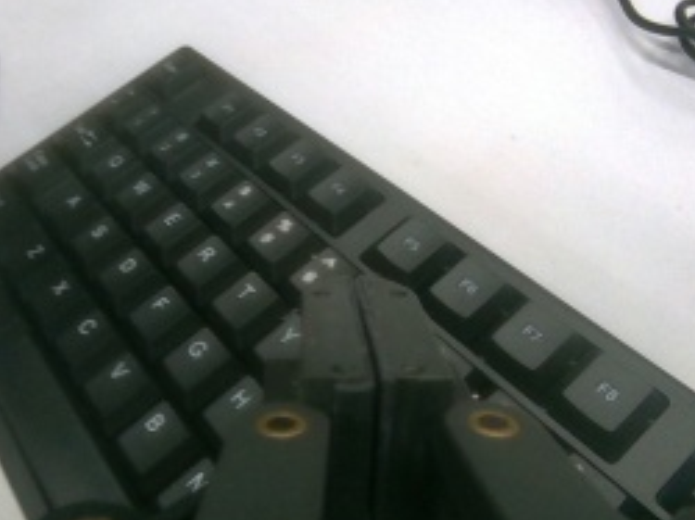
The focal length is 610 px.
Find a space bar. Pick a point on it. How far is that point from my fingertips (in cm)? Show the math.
Where the fingertips would meet: pixel (347, 319), depth ≈ 11.2 cm
Space bar: pixel (73, 476), depth ≈ 14.2 cm
Forward = object depth - fingertip depth = 14.2 - 11.2 = 3.0 cm
Right of the fingertips ≈ -6.2 cm
Down from the fingertips ≈ 3.9 cm
Straight-line distance = √(forward² + right² + down²) = √(3.0² + (-6.2)² + 3.9²) = 7.9 cm
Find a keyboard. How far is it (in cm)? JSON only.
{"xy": [118, 265], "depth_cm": 17.4}
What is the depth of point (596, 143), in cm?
19.4
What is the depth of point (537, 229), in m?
0.179
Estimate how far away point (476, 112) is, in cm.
21.2
